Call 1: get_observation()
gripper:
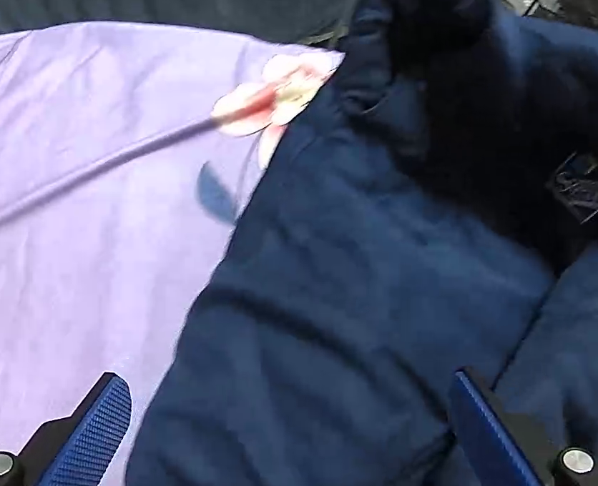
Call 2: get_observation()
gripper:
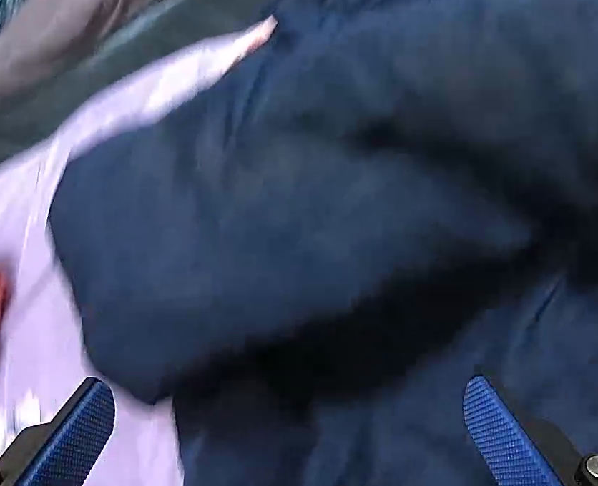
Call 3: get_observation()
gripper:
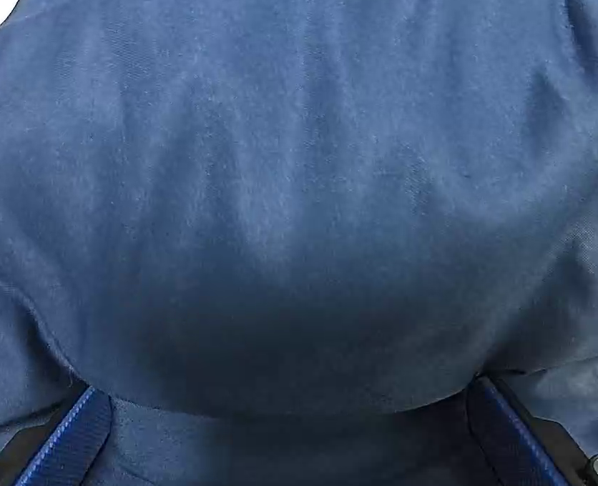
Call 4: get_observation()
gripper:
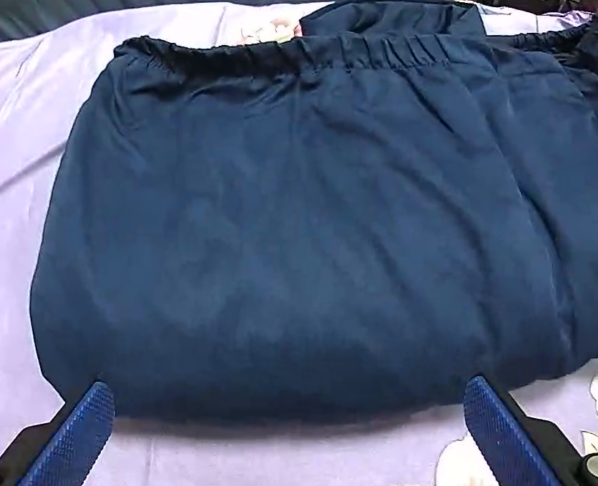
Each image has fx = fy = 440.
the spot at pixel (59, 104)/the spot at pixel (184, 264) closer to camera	The spot at pixel (184, 264).
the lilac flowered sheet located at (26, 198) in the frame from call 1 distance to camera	0.296 m.
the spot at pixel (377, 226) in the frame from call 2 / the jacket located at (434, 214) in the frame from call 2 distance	0.025 m.
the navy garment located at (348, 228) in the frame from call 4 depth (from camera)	0.232 m.
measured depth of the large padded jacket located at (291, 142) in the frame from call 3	0.076 m.
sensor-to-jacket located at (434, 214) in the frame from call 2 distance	0.175 m.
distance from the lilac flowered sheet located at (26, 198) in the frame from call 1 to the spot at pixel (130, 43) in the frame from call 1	0.206 m.
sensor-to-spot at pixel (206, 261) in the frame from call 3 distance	0.077 m.
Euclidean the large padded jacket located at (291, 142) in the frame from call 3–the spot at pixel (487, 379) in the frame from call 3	0.074 m.
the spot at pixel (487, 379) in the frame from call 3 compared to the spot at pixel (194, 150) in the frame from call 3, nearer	The spot at pixel (194, 150) in the frame from call 3.
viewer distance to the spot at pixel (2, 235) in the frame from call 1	0.278 m.
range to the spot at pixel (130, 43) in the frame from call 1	0.400 m.
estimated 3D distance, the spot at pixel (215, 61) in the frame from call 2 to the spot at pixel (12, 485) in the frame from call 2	0.472 m.
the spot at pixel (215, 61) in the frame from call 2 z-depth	0.458 m.
